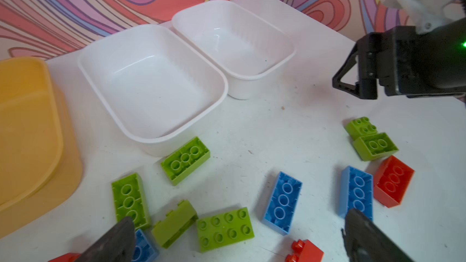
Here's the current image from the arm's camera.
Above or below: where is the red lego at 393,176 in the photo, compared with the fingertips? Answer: Above.
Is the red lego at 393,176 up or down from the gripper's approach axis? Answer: Down.
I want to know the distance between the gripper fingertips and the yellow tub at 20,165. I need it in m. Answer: Approx. 0.336 m.
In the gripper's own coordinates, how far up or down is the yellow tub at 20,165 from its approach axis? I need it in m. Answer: 0.081 m down.
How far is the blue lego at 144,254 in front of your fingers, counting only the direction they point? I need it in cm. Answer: Approx. 5.9 cm.
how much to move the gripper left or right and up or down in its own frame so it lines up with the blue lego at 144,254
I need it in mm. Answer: 85 mm to the left / 122 mm down.
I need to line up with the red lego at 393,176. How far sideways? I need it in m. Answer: 0.244 m to the right.
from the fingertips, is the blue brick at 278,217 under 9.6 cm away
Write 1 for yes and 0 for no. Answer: 0
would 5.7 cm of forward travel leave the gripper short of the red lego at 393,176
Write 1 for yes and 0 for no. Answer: 1
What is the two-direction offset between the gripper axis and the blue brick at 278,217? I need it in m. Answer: 0.066 m to the right / 0.105 m down.
